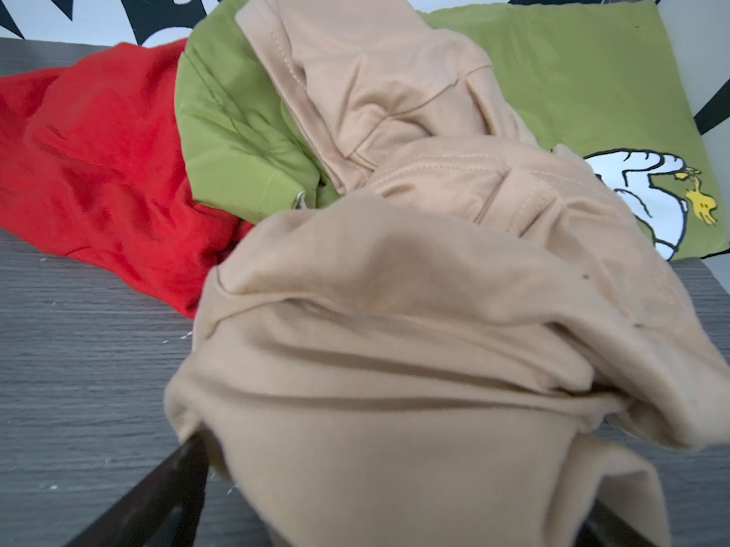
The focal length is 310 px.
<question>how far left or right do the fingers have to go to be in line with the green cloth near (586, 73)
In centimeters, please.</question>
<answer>20.4 right</answer>
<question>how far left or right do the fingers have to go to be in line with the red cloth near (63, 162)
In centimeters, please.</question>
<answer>17.2 left</answer>
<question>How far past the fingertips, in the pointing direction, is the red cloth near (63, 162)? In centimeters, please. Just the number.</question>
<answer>13.0</answer>
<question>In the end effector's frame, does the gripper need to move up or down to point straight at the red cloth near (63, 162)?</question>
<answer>up</answer>
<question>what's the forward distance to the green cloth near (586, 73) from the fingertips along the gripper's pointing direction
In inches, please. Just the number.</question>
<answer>9.9</answer>
